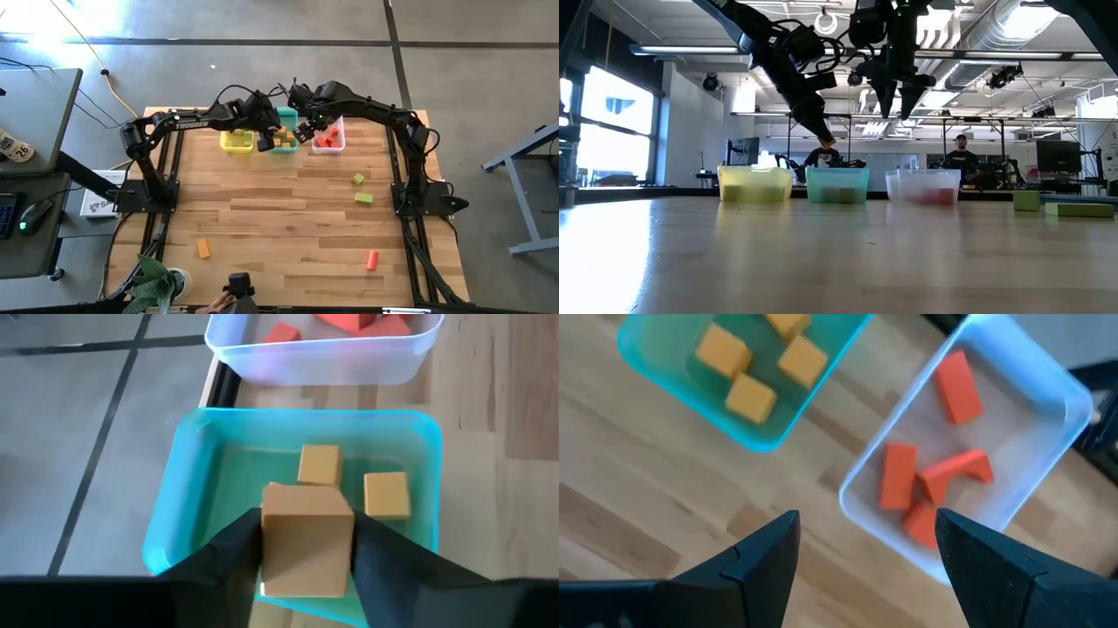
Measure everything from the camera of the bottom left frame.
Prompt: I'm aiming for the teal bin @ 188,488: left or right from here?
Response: left

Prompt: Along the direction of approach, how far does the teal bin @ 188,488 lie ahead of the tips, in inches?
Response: around 4.7 inches

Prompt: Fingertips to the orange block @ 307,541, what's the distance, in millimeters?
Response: around 19 millimeters

